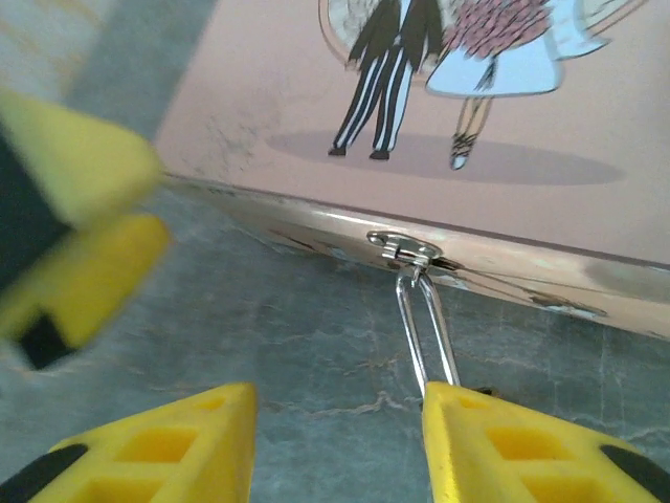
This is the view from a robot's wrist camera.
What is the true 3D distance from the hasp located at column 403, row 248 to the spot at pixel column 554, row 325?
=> 8.2 cm
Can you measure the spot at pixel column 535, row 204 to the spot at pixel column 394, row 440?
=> 12.4 cm
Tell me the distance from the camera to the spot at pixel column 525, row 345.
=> 16.4 cm
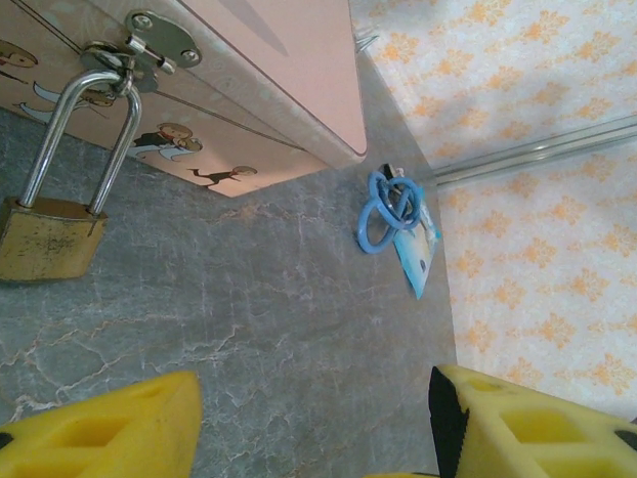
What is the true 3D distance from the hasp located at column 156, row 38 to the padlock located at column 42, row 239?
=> 7.1 cm
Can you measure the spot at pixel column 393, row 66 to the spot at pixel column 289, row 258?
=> 45.8 cm
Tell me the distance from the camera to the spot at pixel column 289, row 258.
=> 28.4 cm
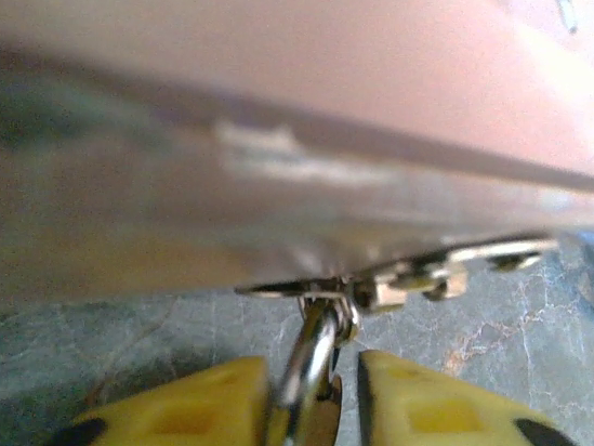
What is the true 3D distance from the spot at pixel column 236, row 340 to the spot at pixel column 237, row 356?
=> 0.4 cm
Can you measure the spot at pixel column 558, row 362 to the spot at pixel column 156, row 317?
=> 21.2 cm
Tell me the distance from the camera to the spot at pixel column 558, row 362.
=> 21.5 cm
